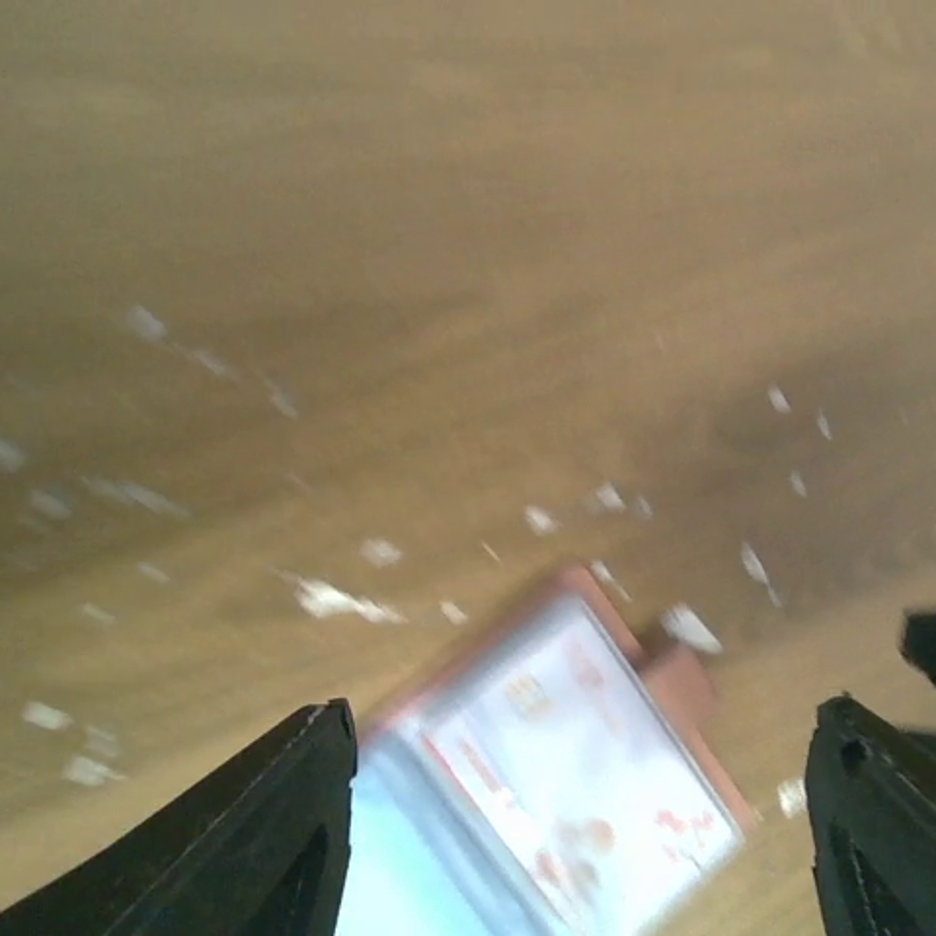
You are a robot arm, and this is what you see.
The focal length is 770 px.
Q: Distance of the holder at column 689, row 683 from the gripper fingertips?
A: 0.156 m
